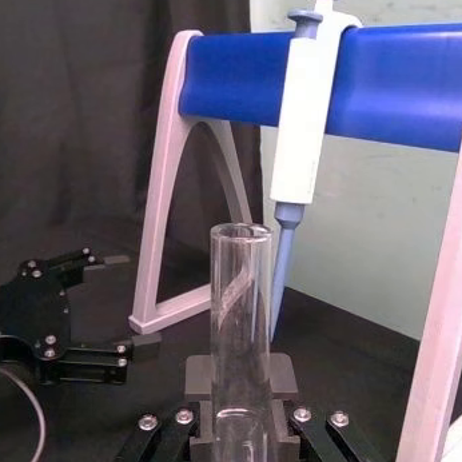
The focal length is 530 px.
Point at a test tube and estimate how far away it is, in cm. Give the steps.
Pixel: (245, 446)
Edges: (212, 351), (269, 350)
Span in pixels = √((269 - 212)² + (351 - 350)²) = 57 px
Actual span ≈ 1.6 cm
Distance = focal length × actual span / span in pixels = 530 × 1.6 / 57 = 14.9 cm
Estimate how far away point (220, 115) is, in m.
0.428
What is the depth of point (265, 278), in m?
0.140
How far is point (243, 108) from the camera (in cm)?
40.5
